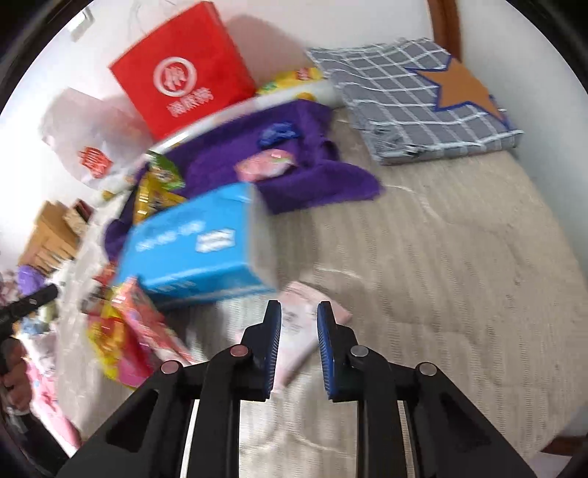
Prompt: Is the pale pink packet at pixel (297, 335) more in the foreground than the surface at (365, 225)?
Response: yep

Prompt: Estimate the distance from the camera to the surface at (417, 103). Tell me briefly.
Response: About 23.0 centimetres from the camera.

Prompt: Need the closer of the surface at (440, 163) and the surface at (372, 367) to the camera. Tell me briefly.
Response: The nearer one is the surface at (372, 367).

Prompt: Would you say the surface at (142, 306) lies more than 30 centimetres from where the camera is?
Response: nope

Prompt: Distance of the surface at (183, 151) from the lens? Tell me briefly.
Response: Around 34.3 centimetres.

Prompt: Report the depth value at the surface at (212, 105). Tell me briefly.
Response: 33.9 centimetres from the camera.

